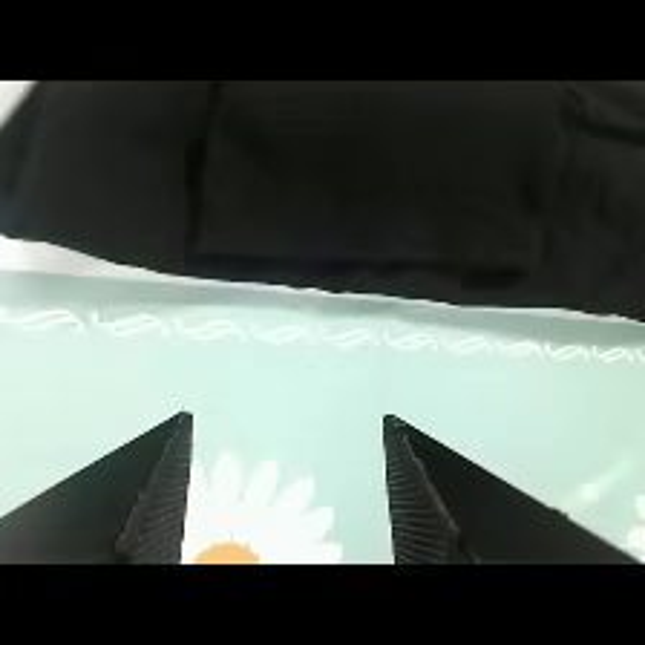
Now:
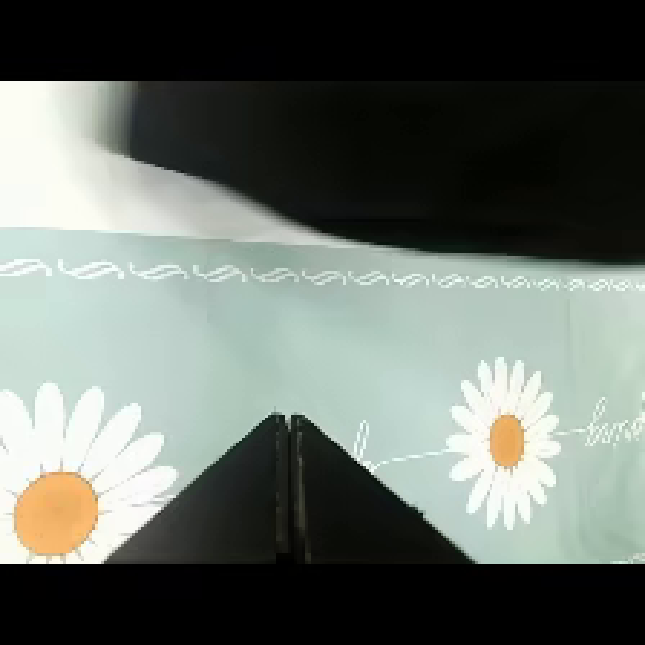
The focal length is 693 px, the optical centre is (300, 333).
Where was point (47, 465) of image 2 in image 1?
[221, 532]
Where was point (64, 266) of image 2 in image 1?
[259, 329]
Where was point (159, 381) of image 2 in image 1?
[338, 453]
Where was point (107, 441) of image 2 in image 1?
[281, 513]
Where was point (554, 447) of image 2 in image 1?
out of view
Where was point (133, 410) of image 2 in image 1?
[310, 482]
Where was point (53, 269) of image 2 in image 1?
[248, 332]
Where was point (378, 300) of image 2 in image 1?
[575, 377]
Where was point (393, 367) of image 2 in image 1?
[580, 450]
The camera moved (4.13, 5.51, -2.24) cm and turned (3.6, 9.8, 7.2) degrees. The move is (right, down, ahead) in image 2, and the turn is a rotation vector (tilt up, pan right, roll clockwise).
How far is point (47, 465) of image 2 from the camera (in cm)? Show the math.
Match in image 1: (221, 532)
Lens distortion: small
Without the rotation = (221, 532) rotated by (-3.6, -9.8, -7.2) degrees = (125, 604)
Shift in y = 604 - 465 = 139 px
Pixels from centre = 604 - 333 = 271 px
Depth = (focal length * move down - pixels from centre * move ahead) / shift = (693 * 5.51 - 271 * (-2.24)) / 139 = (3818.43 - (-607.04)) / 139 = 4425.47 / 139 = 31.8 cm
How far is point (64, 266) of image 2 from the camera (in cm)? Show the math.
Match in image 1: (259, 329)
Lens distortion: small
Without the rotation = (259, 329) rotated by (-3.6, -9.8, -7.2) degrees = (140, 386)
Shift in y = 386 - 266 = 120 px
Pixels from centre = 386 - 333 = 53 px
Depth = (focal length * move down - pixels from centre * move ahead) / shift = (693 * 5.51 - 53 * (-2.24)) / 120 = (3818.43 - (-118.72)) / 120 = 3937.15 / 120 = 32.8 cm
